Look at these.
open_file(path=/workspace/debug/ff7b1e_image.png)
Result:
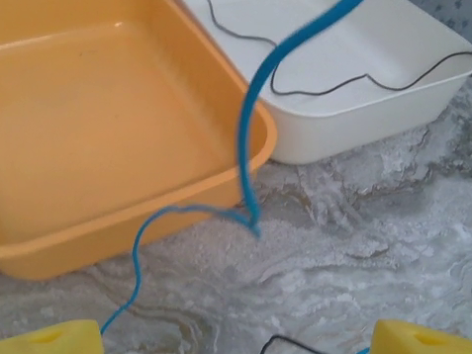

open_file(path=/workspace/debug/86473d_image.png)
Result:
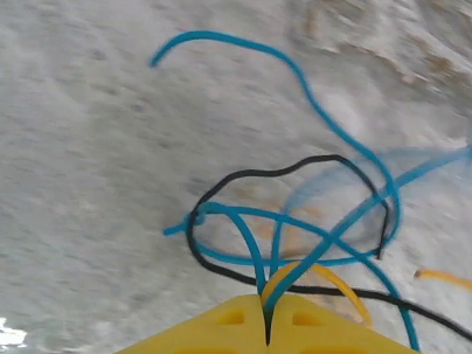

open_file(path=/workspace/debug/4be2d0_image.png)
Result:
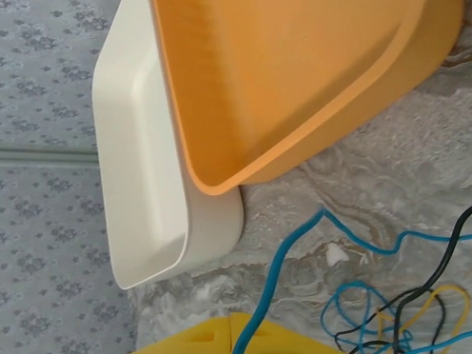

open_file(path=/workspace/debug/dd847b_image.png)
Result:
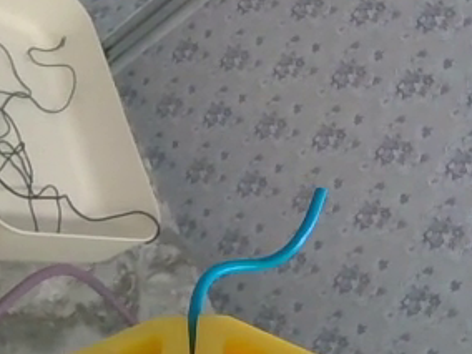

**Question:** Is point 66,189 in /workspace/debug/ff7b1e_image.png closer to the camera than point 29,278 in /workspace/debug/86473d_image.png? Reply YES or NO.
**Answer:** NO

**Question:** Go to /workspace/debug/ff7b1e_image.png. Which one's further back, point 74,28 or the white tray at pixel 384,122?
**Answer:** point 74,28

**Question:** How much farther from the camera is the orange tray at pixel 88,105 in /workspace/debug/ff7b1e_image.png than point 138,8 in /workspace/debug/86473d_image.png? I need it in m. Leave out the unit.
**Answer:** 0.286

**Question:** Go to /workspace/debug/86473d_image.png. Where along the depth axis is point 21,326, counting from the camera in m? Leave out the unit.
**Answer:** 0.127

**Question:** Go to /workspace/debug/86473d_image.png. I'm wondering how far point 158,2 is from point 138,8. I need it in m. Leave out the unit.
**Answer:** 0.006

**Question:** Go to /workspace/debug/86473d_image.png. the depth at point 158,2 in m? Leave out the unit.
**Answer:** 0.124

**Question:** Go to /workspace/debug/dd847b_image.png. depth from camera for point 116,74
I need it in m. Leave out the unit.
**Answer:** 1.041

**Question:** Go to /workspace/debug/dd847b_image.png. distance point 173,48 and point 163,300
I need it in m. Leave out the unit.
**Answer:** 0.400

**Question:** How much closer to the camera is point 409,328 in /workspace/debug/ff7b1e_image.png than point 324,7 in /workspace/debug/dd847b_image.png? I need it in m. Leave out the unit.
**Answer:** 0.803

